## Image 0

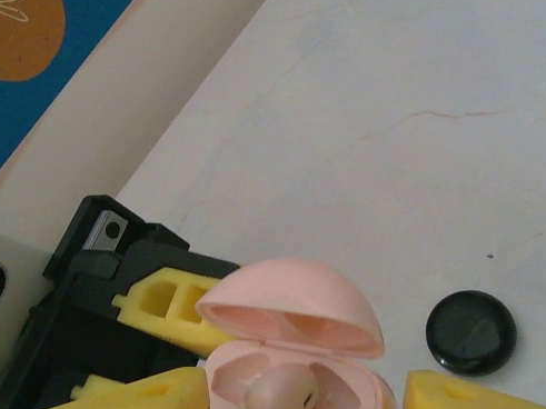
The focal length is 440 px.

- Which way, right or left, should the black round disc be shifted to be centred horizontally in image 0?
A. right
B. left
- B.
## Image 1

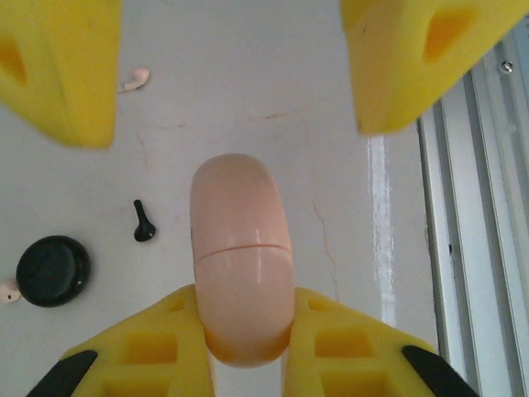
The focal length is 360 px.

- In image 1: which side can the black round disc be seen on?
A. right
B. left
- B.
